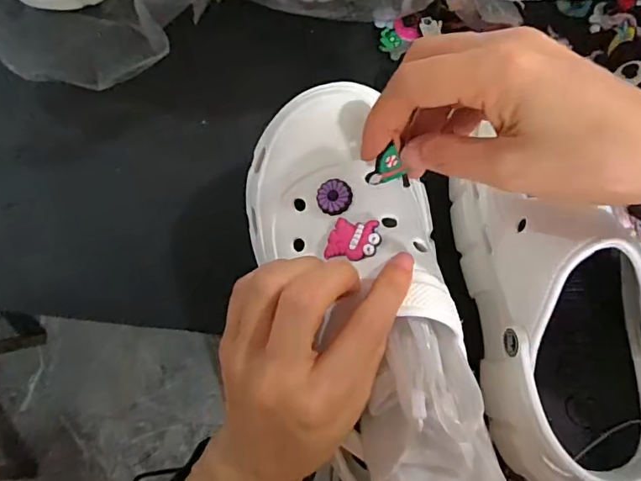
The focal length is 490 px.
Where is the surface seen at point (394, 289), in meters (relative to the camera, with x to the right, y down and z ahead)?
(0.036, 0.024, 0.233)

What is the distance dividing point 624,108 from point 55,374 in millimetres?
1237

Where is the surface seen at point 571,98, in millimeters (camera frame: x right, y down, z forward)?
(96, -54, 181)

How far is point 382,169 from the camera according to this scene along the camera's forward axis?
245 mm

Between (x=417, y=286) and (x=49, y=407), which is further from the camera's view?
(x=49, y=407)

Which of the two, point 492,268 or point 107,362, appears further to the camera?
point 107,362

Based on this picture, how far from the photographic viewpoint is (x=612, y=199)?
0.19m

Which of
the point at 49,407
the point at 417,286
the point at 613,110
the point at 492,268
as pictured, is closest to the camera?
the point at 613,110

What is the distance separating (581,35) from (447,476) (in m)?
0.36

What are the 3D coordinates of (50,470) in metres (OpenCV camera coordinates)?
(-0.564, 0.484, 1.074)

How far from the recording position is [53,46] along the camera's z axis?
1.332 feet

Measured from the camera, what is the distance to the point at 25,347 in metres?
1.10

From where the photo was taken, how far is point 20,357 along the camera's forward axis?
1.09m

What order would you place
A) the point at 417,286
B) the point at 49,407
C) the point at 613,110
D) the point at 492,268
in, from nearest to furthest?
the point at 613,110 → the point at 417,286 → the point at 492,268 → the point at 49,407

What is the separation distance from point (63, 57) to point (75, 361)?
0.95m

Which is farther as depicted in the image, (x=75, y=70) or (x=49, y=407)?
(x=49, y=407)

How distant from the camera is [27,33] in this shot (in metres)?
0.40

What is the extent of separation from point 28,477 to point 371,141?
1.15m

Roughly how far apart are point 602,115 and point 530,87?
0.03 metres

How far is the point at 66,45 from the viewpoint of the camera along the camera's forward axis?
1.342ft

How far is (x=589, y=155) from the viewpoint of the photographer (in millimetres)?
182

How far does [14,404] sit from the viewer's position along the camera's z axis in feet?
3.50

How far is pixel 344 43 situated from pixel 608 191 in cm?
29.8
